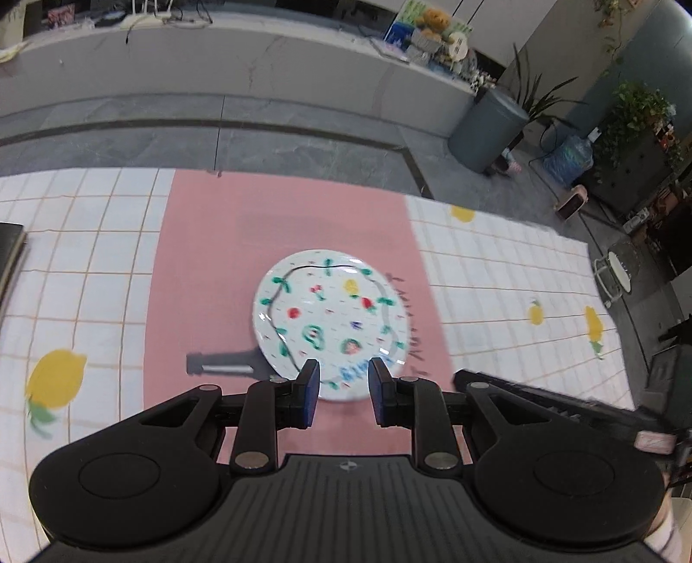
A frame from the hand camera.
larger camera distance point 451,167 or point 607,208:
point 607,208
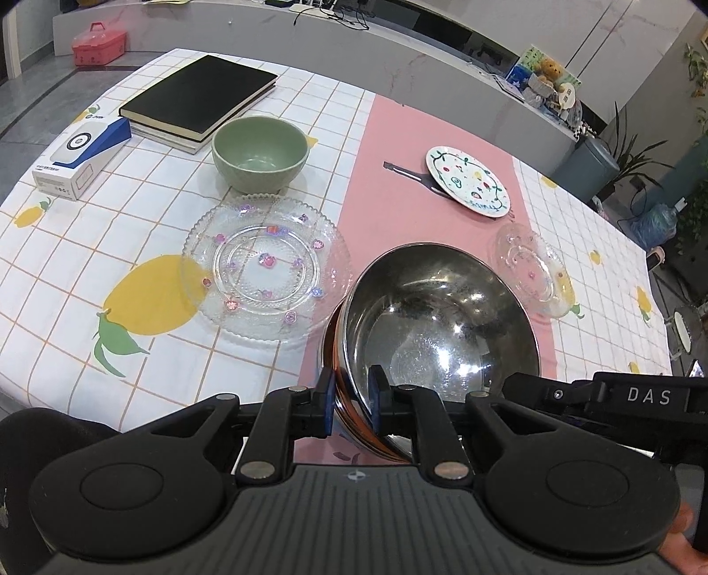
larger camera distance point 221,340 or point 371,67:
point 371,67
